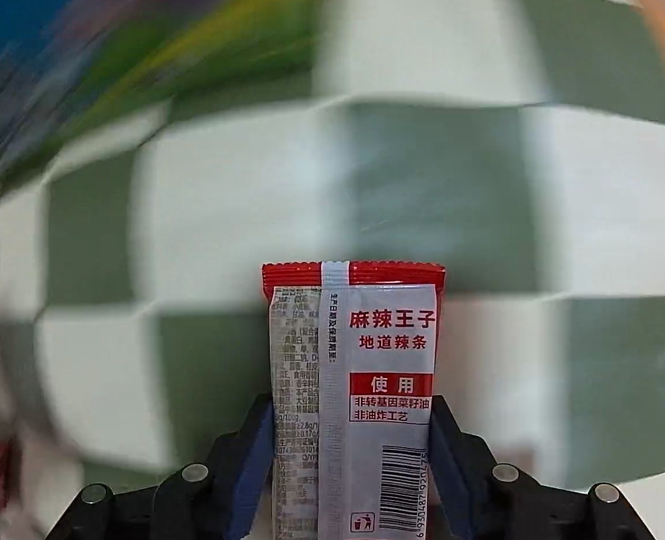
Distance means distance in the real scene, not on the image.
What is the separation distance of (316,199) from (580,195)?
3.71 inches

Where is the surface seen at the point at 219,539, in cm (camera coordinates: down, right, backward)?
(5.5, -2.5, -5.6)

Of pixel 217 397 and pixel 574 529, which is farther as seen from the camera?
pixel 217 397

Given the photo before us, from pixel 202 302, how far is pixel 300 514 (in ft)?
0.271

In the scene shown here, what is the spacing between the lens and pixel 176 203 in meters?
0.131

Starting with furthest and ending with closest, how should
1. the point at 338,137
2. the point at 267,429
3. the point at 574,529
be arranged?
the point at 338,137
the point at 267,429
the point at 574,529

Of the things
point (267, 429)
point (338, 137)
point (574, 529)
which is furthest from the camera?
point (338, 137)

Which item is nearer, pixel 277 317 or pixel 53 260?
pixel 277 317

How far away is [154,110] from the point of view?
0.459 ft

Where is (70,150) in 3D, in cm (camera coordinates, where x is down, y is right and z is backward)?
(-6.9, -14.1, -14.8)

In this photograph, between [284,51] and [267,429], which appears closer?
[267,429]

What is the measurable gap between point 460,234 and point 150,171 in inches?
4.91

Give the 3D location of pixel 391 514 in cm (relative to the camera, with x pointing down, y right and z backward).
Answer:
(7.4, 1.7, -9.0)

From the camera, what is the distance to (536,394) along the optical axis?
0.333 feet

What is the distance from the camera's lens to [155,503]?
5.8cm

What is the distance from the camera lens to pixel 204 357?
126mm

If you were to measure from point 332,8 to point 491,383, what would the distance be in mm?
166

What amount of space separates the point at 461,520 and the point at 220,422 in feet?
0.307

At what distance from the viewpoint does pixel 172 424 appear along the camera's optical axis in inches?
4.99

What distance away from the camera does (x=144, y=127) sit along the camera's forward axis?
139 millimetres

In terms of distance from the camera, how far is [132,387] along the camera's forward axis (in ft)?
0.435

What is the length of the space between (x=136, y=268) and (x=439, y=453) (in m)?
0.132

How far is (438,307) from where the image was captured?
103mm
